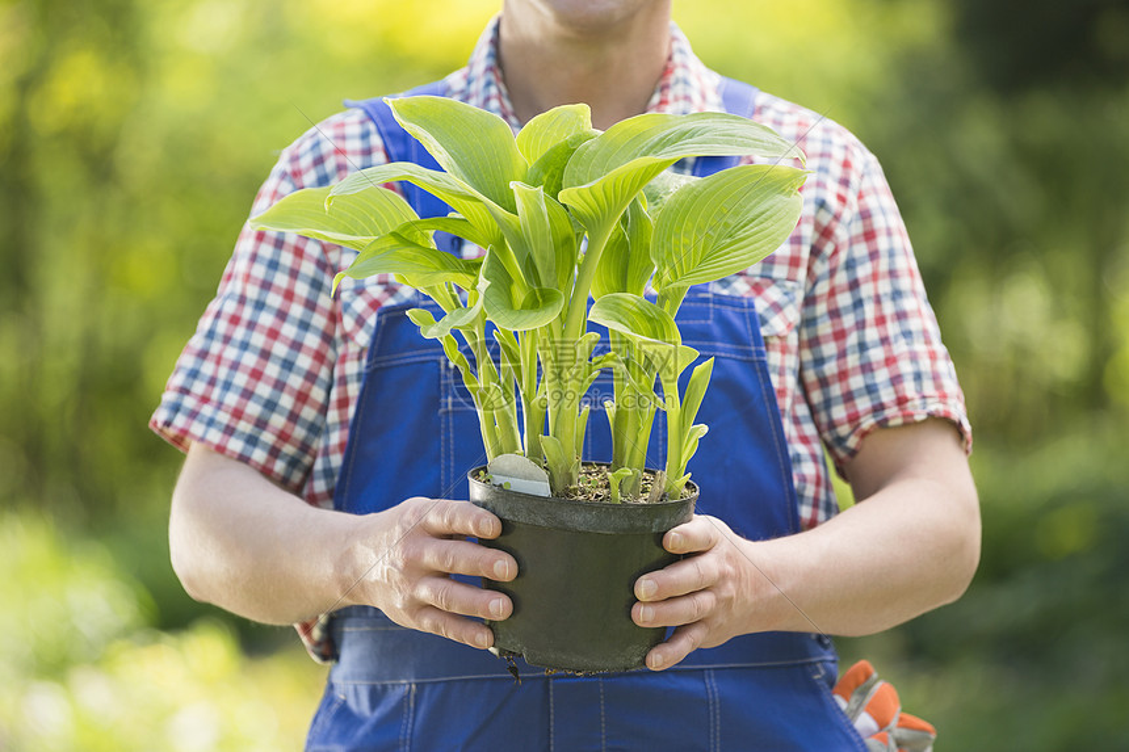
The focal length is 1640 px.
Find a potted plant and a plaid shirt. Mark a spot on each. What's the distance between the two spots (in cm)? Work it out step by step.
Potted plant: at (548, 320), depth ~ 100.6 cm
Plaid shirt: at (801, 289), depth ~ 130.1 cm
Offset in the image plane ~ 20.1 cm
Depth offset = 130.1 - 100.6 = 29.5 cm
Distance = sqrt(offset in the image plane**2 + depth offset**2) = sqrt(20.1**2 + 29.5**2) = 35.7 cm
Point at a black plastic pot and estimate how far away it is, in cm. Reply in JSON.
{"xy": [578, 575], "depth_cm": 105.8}
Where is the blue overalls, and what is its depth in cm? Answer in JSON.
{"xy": [559, 706], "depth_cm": 121.7}
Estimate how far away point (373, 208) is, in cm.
107.8
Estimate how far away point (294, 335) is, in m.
1.283
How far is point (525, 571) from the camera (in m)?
1.066
